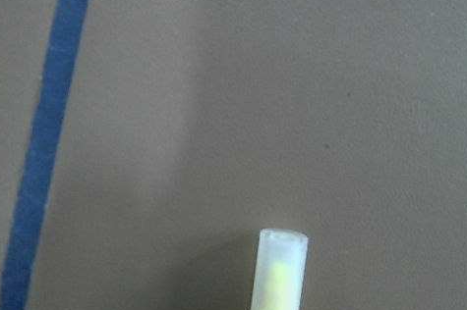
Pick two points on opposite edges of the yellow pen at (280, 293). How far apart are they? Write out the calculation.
Actual span ≈ 1.6 cm
Endpoints: (252, 290), (300, 296)
Span in pixels = sqrt((300 - 252)^2 + (296 - 290)^2) = 48 px
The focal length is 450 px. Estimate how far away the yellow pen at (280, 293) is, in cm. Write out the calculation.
Distance from the camera = focal length * actual span / span in pixels = 450 * 1.6 / 48 = 15.0 cm
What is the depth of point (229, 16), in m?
0.151
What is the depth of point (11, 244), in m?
0.155
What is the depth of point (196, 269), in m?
0.156
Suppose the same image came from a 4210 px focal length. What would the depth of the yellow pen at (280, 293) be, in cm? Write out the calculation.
Distance from the camera = focal length * actual span / span in pixels = 4210 * 1.6 / 48 = 140.3 cm
